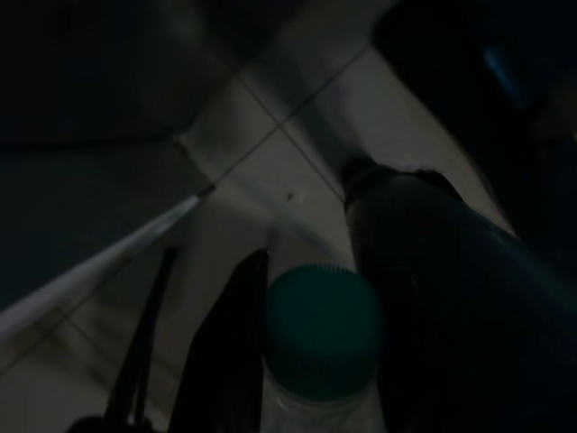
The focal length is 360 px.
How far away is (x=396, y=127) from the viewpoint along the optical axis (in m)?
0.605

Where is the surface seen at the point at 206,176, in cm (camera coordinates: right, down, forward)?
(-14.8, -7.3, 64.7)

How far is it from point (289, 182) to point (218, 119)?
16.5cm

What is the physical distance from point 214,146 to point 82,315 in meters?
0.438

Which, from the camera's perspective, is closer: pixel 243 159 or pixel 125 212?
pixel 125 212

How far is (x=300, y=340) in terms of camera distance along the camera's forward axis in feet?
0.256

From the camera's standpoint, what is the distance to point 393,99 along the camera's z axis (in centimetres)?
59.5

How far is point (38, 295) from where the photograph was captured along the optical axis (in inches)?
9.81

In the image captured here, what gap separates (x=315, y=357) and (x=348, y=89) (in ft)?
1.917

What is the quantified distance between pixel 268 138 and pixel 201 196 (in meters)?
0.152

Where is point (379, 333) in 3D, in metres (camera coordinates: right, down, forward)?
(0.020, 0.026, 0.081)

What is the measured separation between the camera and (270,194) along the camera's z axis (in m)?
0.650

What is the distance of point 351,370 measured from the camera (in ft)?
0.252

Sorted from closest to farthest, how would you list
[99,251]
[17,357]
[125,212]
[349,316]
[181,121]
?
[349,316] < [99,251] < [125,212] < [181,121] < [17,357]

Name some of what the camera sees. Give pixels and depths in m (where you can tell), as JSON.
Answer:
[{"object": "clear plastic bottle", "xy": [315, 397]}, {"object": "matt teal cap", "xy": [323, 317], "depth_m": 0.081}]

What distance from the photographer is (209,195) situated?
0.655 m

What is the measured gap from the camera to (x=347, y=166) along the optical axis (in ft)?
2.067

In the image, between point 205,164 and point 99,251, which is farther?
point 205,164
